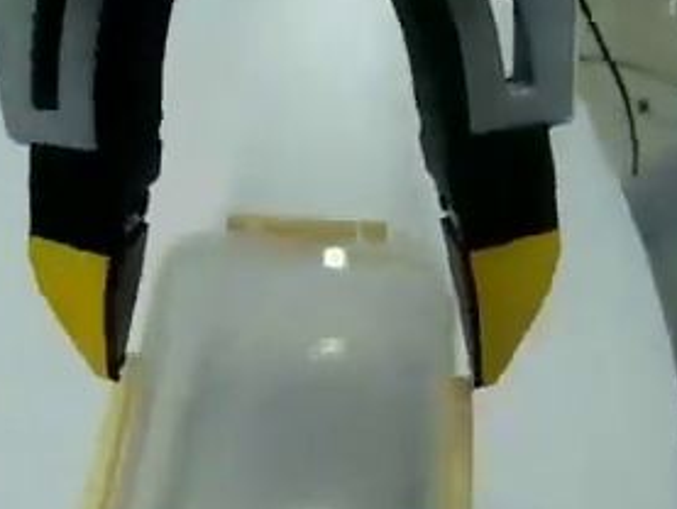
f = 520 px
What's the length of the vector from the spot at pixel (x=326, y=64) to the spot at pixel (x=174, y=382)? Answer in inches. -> About 10.6 in
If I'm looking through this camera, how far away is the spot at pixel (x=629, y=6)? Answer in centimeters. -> About 227.2 cm
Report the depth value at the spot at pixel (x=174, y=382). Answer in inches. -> About 9.2 in
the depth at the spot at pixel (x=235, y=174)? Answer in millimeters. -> About 313 mm
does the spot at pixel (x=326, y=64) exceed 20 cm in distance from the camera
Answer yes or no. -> Yes
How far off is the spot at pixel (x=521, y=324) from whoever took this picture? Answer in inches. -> About 5.0 in
